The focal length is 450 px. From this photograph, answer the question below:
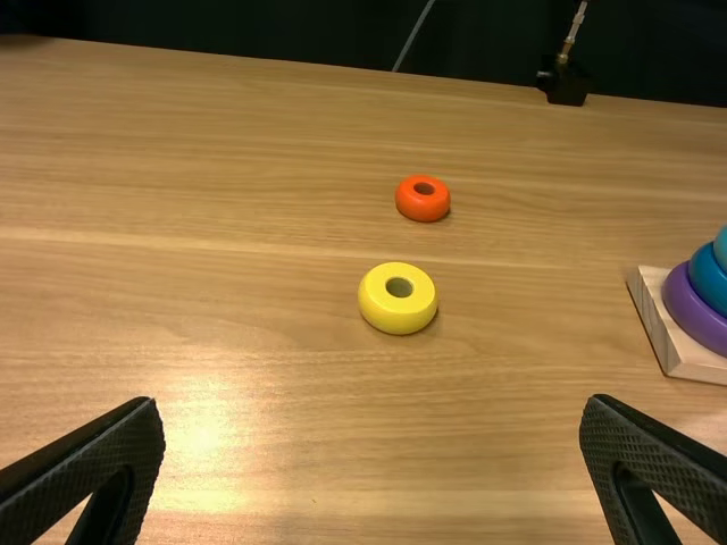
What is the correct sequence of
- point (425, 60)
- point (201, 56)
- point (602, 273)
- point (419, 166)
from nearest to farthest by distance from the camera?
point (602, 273) → point (419, 166) → point (201, 56) → point (425, 60)

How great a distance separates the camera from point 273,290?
0.916 feet

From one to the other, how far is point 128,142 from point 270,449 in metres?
0.31

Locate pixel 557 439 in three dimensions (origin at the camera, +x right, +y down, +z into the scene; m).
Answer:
(0.097, 0.087, 0.226)

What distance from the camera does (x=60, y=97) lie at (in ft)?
1.40

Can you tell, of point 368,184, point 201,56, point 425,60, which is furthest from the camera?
point 425,60

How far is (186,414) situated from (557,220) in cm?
31.0

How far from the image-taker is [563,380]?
253 mm

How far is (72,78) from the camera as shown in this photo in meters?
0.46

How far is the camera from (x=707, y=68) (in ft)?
2.18

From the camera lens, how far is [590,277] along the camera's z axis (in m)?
0.32

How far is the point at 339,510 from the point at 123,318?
159 millimetres

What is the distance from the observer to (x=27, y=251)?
27.9cm

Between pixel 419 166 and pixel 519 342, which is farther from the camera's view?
pixel 419 166

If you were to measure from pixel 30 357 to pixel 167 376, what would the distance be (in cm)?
7.2

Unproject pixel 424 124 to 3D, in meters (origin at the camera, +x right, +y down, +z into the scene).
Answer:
(0.060, -0.154, 0.469)

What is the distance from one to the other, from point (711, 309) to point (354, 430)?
8.33 inches

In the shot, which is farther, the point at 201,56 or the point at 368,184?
the point at 201,56

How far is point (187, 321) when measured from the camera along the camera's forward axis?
0.25 metres

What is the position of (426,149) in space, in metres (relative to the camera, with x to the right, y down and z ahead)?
(0.057, -0.117, 0.430)

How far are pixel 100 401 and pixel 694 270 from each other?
1.086 feet

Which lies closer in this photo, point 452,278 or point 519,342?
point 519,342

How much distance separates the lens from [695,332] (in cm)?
25.5
